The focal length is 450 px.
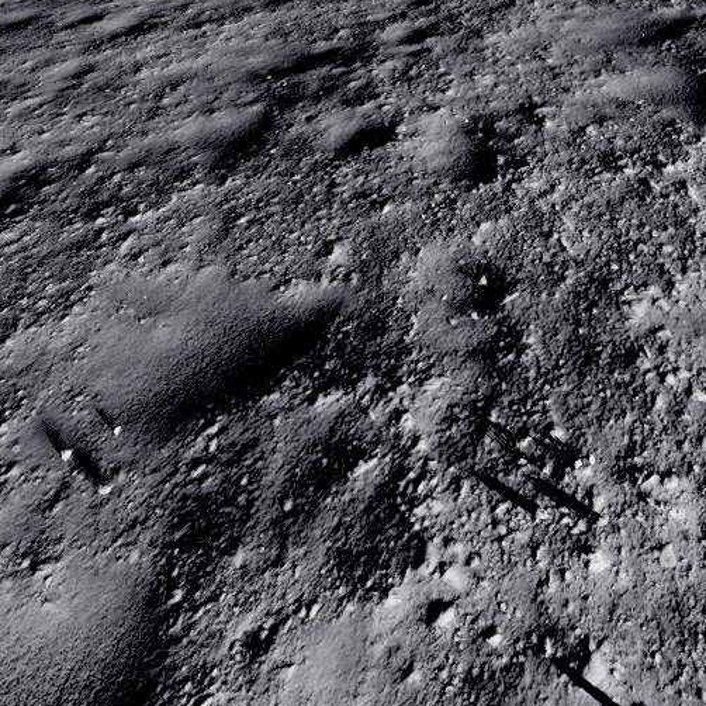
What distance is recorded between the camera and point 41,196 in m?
3.93

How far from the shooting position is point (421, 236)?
9.96 feet

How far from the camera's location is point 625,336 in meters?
2.39

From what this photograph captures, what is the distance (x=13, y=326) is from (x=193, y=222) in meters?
1.35

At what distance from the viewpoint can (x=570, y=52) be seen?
448 cm

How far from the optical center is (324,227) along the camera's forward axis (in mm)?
3223

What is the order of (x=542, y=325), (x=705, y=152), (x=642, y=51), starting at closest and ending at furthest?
(x=542, y=325) → (x=705, y=152) → (x=642, y=51)

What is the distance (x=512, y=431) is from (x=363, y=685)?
3.92 ft

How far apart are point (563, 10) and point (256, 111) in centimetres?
409

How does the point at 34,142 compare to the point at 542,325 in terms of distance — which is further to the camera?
the point at 34,142

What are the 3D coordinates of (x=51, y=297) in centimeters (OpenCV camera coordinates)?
(-205, -39, 314)

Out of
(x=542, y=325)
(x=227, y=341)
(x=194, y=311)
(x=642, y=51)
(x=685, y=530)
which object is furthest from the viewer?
(x=642, y=51)

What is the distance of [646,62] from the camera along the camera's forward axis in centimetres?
420

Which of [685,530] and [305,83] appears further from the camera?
[305,83]

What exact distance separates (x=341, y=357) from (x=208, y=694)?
1516 millimetres

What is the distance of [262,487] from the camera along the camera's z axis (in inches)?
86.2

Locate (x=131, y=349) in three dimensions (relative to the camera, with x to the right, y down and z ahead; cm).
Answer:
(-133, -3, 277)

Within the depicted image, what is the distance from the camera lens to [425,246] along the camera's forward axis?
9.75 ft

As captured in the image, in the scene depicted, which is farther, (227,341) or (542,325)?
(227,341)

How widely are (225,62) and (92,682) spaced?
5.83 metres

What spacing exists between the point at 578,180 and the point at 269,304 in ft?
8.05

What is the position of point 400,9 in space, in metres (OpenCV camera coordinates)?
(0.64, -4.63, 5.70)

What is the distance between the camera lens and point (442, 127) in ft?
12.6
